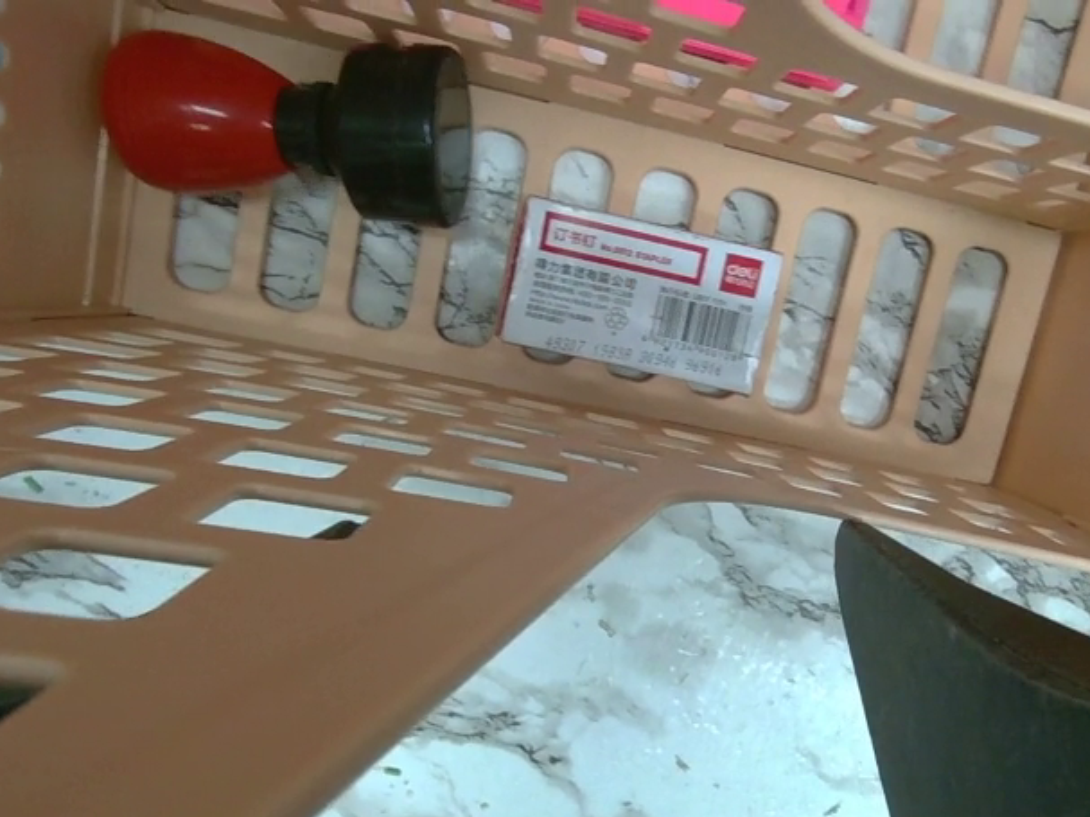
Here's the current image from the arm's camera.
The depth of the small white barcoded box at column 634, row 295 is 21.4cm.
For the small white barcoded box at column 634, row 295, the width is 3.9cm.
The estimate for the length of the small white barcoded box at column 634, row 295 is 7.1cm.
